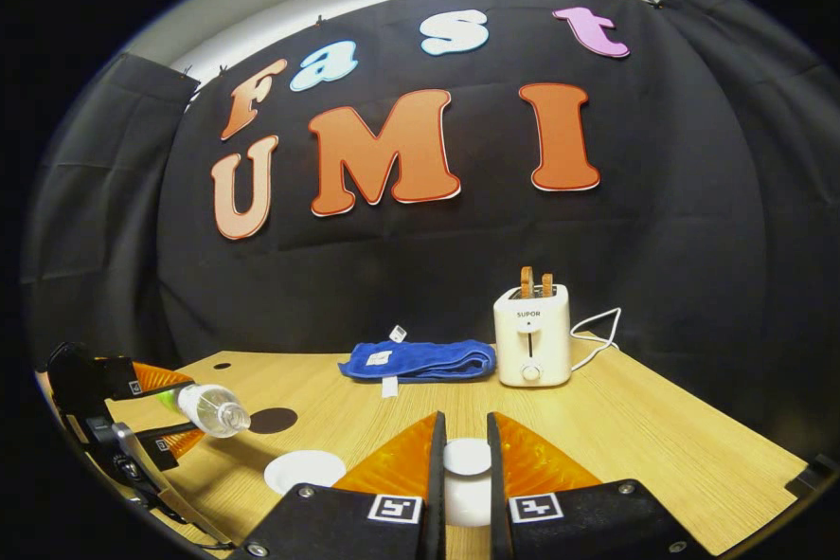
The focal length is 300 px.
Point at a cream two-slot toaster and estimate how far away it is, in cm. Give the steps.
Position in the image: (530, 335)
Edge pixels: (494, 330), (569, 325)
Size in pixels = sqrt((569 - 494)^2 + (330 - 325)^2) = 75 px
Actual size ≈ 11.4 cm
Distance from the camera = focal length * actual size / size in pixels = 300 * 11.4 / 75 = 45.6 cm
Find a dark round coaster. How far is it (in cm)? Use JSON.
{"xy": [273, 420], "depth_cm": 37.5}
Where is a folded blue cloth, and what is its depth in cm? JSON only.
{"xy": [419, 359], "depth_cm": 57.0}
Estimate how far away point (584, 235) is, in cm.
59.6
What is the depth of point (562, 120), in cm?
54.5
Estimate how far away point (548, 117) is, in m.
0.549
